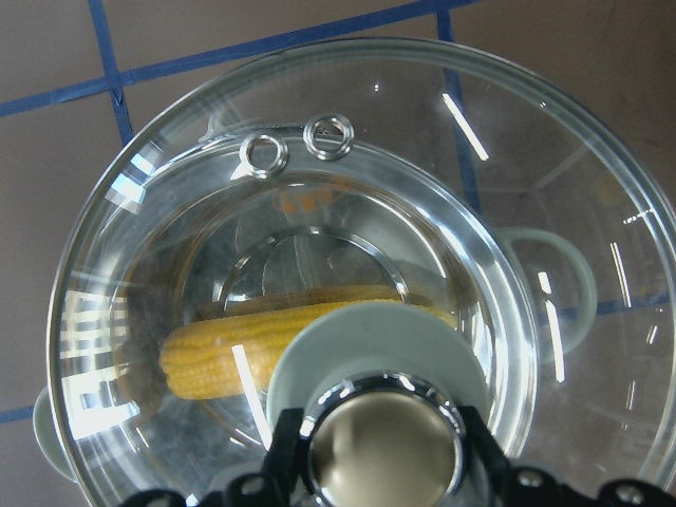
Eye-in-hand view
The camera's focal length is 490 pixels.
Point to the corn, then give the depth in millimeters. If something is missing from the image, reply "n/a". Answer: (228, 355), 255mm
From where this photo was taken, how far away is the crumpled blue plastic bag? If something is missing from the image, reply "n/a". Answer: n/a
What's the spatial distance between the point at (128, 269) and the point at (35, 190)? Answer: around 237mm
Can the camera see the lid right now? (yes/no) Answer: yes
